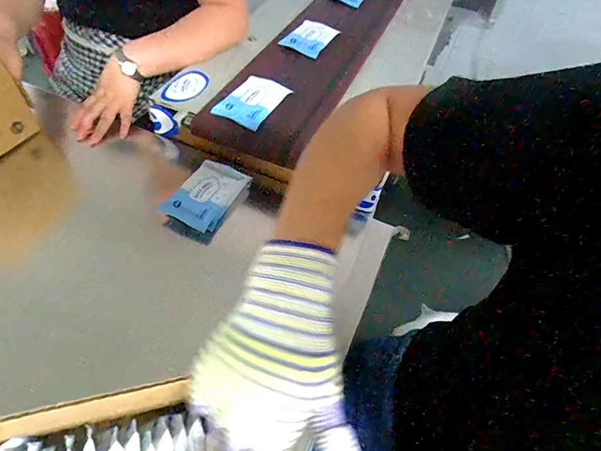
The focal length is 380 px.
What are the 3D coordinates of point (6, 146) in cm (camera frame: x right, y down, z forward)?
(-53.7, -14.5, 68.4)

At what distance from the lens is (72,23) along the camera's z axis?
92.9 centimetres

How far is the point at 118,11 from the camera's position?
893 millimetres

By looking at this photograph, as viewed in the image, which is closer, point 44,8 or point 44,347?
point 44,347

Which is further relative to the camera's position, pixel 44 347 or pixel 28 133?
pixel 44 347

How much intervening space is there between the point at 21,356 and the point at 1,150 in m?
0.436

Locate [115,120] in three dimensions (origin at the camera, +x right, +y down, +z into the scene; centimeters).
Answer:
(-36.7, -20.9, 74.4)

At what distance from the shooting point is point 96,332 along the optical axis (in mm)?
862

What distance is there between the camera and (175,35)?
91.9 cm

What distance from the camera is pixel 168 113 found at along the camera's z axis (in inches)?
27.63

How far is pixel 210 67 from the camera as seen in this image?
0.972 meters

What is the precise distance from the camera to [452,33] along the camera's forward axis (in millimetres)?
264

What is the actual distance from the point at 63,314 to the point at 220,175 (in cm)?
51.6

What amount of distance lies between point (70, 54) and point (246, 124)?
0.645m

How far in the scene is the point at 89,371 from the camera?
0.851 m

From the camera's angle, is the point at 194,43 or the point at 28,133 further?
the point at 194,43

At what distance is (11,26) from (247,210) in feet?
2.625

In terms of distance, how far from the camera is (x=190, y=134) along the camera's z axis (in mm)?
702

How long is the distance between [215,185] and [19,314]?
554mm

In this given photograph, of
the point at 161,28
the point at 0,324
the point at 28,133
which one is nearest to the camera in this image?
the point at 28,133

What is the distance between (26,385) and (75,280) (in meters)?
0.231

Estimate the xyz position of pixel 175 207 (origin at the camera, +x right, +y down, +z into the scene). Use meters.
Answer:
(-0.201, -0.030, 0.600)

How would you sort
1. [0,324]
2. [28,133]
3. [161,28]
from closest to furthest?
[28,133] → [0,324] → [161,28]
